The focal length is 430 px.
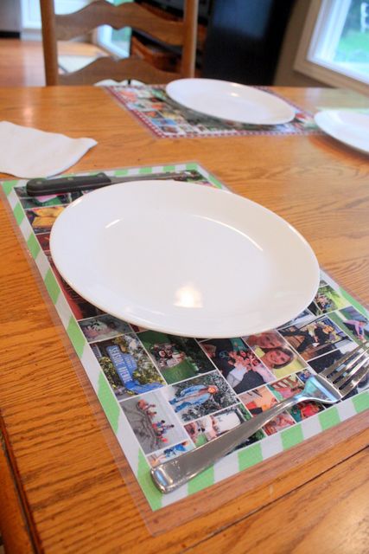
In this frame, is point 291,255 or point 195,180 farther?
point 195,180

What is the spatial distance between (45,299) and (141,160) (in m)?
0.39

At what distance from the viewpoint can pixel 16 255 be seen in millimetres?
514

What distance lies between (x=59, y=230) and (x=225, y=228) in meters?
0.23

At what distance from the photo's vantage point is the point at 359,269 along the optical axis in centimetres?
62

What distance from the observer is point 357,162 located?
37.5 inches

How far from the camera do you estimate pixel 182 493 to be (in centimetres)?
32

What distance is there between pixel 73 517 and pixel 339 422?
0.80ft

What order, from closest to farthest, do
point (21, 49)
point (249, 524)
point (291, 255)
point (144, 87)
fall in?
point (249, 524), point (291, 255), point (144, 87), point (21, 49)

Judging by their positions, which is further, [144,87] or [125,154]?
[144,87]

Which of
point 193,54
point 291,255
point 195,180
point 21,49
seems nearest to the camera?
point 291,255

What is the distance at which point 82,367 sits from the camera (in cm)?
40

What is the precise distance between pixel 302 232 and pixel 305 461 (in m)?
0.39

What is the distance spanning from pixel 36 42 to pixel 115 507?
4.73 metres

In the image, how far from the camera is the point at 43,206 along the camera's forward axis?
60 cm

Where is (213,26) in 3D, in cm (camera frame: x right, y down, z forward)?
(16, -138, 237)

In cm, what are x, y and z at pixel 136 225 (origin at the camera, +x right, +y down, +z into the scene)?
(-6, -7, 56)

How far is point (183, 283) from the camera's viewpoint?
480 mm

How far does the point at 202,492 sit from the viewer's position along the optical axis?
0.32 metres

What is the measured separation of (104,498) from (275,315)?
9.0 inches

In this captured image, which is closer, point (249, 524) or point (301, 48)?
point (249, 524)

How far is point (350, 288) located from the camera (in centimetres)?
57

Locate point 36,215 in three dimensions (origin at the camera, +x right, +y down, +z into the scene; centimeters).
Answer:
(-20, -8, 58)
